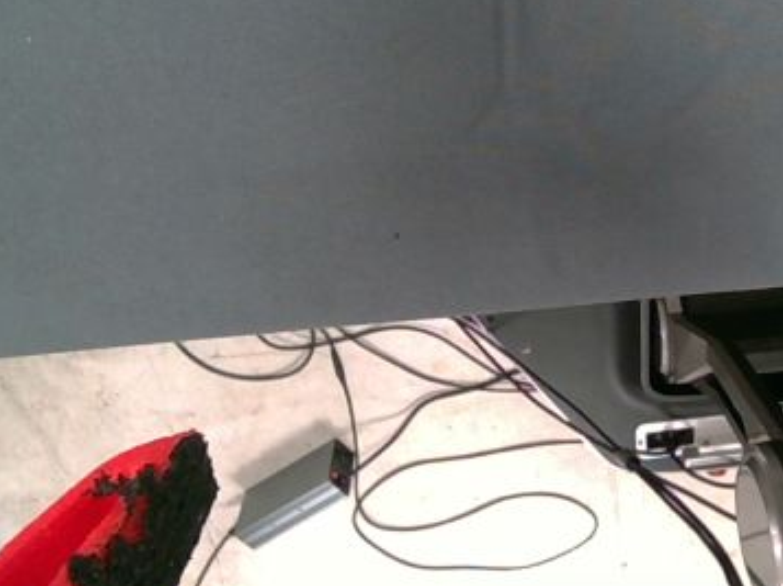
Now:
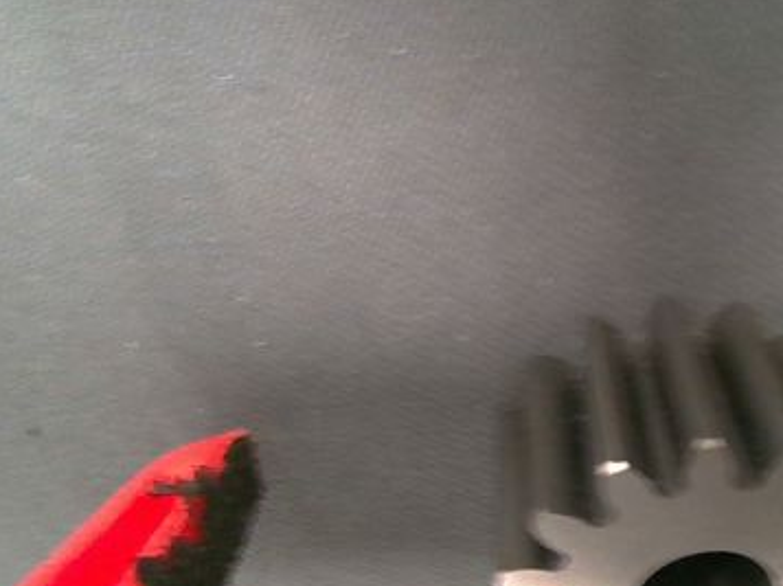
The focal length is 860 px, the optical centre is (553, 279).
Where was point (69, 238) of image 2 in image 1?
out of view
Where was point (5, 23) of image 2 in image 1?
out of view
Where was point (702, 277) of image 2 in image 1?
out of view
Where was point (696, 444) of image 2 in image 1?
out of view
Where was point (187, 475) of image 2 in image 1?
on the gripper
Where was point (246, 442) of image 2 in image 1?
on the gripper
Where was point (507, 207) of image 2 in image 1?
out of view
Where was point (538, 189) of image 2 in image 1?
out of view
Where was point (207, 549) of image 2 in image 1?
on the gripper
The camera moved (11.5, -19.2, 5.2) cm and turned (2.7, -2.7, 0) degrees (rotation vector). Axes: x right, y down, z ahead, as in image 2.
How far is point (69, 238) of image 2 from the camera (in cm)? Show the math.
Same point in image 1: out of view, so can't triangulate
Estimated depth ≈ 9.0 cm
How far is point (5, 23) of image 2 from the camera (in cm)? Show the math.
Same point in image 1: out of view, so can't triangulate
Estimated depth ≈ 7.9 cm
